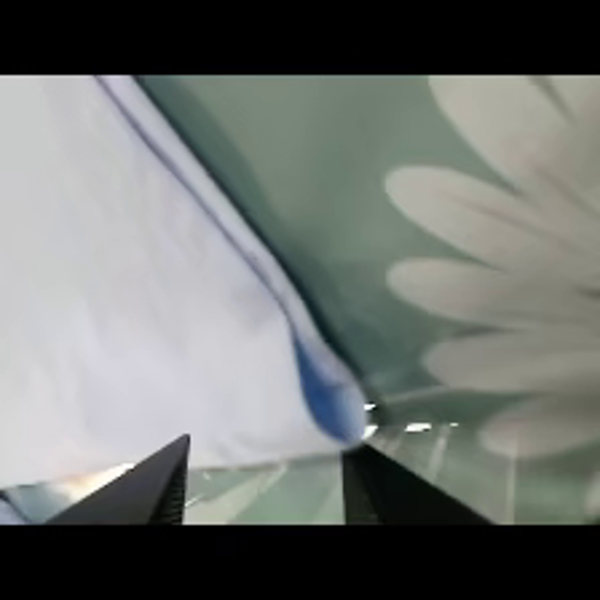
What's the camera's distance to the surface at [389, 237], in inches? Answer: 5.7in
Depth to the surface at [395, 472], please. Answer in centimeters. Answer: 16.1cm
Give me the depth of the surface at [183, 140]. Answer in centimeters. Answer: 16.2cm
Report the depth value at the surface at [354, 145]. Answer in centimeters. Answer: 13.6cm
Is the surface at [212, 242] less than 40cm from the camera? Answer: yes
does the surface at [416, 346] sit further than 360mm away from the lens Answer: no
